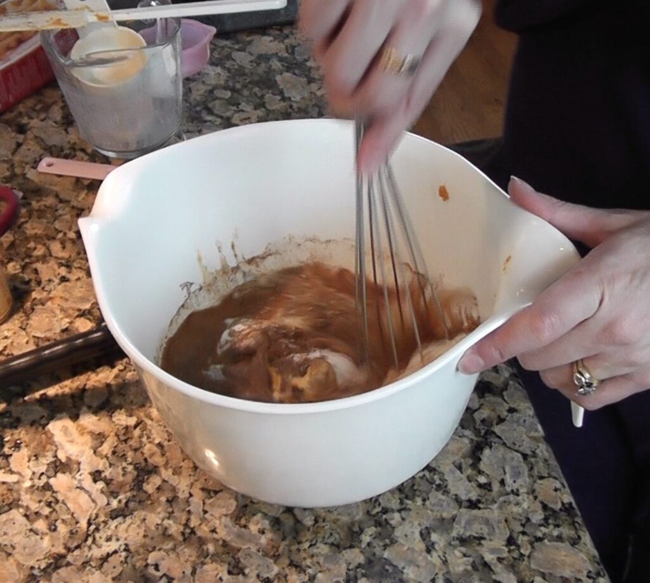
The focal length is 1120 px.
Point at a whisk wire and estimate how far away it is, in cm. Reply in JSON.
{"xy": [386, 247], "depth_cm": 74.5}
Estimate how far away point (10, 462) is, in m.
0.66
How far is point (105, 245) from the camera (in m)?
0.61
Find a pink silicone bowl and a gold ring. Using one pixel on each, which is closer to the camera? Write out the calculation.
Pink silicone bowl: pixel (190, 44), depth ≈ 90.2 cm
Gold ring: pixel (398, 62), depth ≈ 54.4 cm
Depths: 54.4 < 90.2
Closer to the camera: gold ring
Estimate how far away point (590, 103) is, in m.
0.75
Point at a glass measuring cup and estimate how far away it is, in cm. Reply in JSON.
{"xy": [123, 88], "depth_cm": 79.7}
